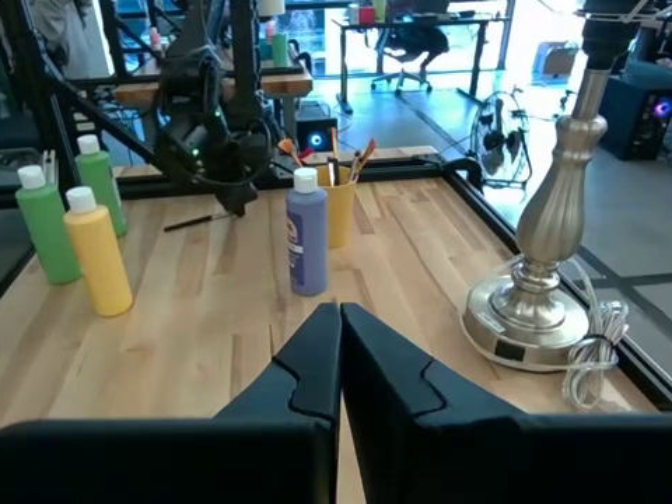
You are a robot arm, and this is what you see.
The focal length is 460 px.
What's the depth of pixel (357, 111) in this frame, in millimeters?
4098 mm
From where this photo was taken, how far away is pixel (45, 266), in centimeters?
59.6 cm
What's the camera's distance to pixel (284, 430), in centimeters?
3.4 cm
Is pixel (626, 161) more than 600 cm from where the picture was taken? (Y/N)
N
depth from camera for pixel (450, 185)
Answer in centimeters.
89.0 cm
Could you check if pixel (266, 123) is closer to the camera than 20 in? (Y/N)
N
